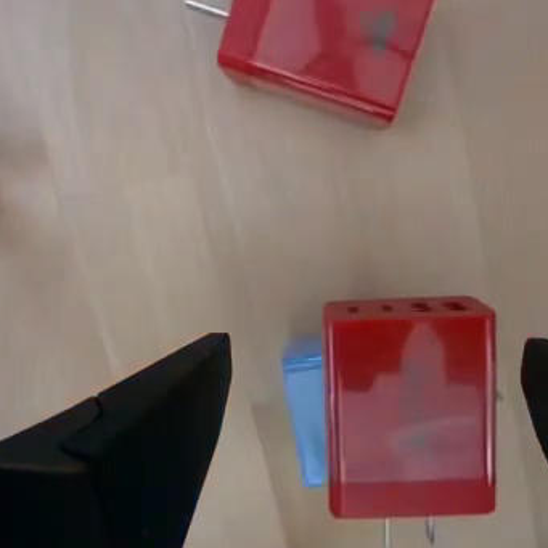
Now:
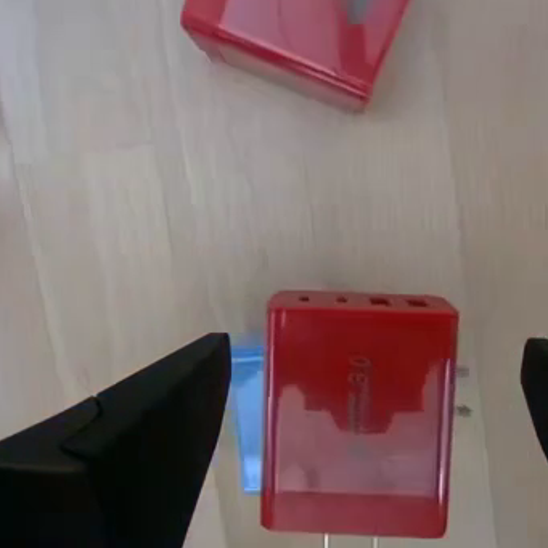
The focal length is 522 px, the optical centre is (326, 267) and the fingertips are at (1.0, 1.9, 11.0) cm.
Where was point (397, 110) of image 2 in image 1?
[416, 122]
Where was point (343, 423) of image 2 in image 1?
[396, 418]
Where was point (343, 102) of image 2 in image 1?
[369, 122]
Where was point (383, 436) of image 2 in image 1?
[433, 427]
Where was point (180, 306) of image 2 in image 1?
[226, 315]
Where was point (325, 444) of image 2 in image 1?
[382, 438]
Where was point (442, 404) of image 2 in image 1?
[486, 395]
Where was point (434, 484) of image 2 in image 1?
[482, 466]
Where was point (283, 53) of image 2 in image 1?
[314, 84]
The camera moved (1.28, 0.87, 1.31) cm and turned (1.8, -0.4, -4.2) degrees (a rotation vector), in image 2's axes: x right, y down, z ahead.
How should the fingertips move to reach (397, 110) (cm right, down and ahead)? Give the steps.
In image 1: (416, 122)
Lens distortion: small
Corrected for the turn = (416, 122) rotated by (-1.8, 0.4, 4.2) degrees = (429, 146)
Parallax in y = 146 - 110 = 36 px
Pixels from centre = 146 - 267 = -121 px
Depth = (focal length · move down - pixels from centre · move ahead) / parallax = (522 · 0.87 - (-121) · 1.31) / 36 = (454.14 - (-158.51)) / 36 = 612.65 / 36 = 17.0 cm
Right of the camera = (x - centre x) · depth / focal length = (397 - 326) · 17.0 / 522 = 2.3 cm
Down from the camera = (y - centre y) · depth / focal length = (110 - 267) · 17.0 / 522 = -5.1 cm
Offset = (right, down, depth) - fingertips = (2.3, -5.1, 17.0) - (1.0, 1.9, 11.0) = (1.3, -7.0, 6.0) cm
If I closed now, would that point be between the fingertips? no
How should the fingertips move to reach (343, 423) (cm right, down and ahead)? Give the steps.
In image 1: (396, 418)
Lens distortion: small
Corrected for the turn = (396, 418) rotated by (-1.8, 0.4, 4.2) degrees = (388, 441)
Parallax in x = 388 - 343 = 45 px
Pixels from centre = 388 - 326 = 62 px
Depth = (focal length · move right - pixels from centre · move ahead) / parallax = (522 · 1.28 - 62 · 1.31) / 45 = (668.16 - 81.22) / 45 = 586.94 / 45 = 13.0 cm
Right of the camera = (x - centre x) · depth / focal length = (343 - 326) · 13.0 / 522 = 0.4 cm
Down from the camera = (y - centre y) · depth / focal length = (423 - 267) · 13.0 / 522 = 3.9 cm
Offset = (right, down, depth) - fingertips = (0.4, 3.9, 13.0) - (1.0, 1.9, 11.0) = (-0.6, 2.0, 2.0) cm
If I closed now, would that point be between the fingertips? no
